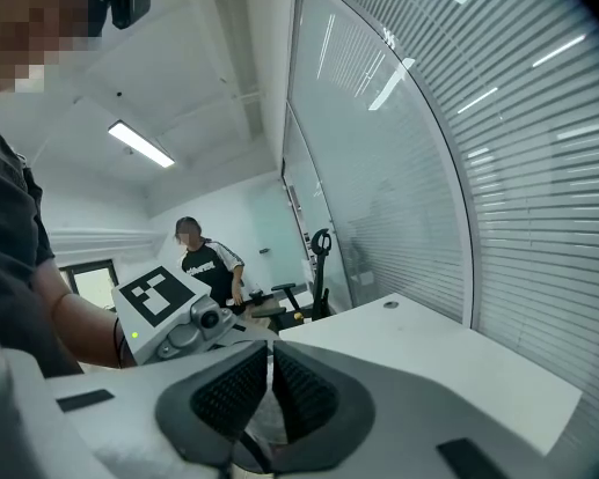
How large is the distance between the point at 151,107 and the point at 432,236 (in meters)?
2.961

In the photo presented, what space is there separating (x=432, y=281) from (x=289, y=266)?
2.649 m

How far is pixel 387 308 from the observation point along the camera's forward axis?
669 millimetres

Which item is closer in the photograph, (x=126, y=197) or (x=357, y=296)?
(x=357, y=296)

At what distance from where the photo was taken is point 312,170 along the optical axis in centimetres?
143.3

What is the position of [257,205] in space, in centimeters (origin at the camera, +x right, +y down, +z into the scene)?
(-73.7, -62.0, 306.6)

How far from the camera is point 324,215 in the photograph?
1.483 metres

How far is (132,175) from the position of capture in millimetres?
2259

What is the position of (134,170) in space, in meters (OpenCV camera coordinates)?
(-2.819, -1.279, 2.207)

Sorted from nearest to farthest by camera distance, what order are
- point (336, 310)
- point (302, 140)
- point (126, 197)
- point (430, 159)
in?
point (430, 159), point (302, 140), point (336, 310), point (126, 197)

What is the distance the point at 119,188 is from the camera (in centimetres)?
212.1

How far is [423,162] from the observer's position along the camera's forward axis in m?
0.471

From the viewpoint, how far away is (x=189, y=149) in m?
2.636

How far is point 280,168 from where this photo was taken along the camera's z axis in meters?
2.829

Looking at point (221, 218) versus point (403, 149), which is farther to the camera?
point (221, 218)

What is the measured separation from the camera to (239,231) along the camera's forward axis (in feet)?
9.844

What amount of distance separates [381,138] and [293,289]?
110.29 inches

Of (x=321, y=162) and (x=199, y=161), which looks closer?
(x=321, y=162)

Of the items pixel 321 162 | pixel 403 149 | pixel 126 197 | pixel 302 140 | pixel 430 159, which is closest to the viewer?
pixel 430 159

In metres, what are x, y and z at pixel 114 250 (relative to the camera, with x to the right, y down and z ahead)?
(-2.851, 0.126, 1.855)

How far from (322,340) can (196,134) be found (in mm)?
3307

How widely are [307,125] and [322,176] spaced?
403 mm

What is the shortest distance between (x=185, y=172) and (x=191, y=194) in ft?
1.614
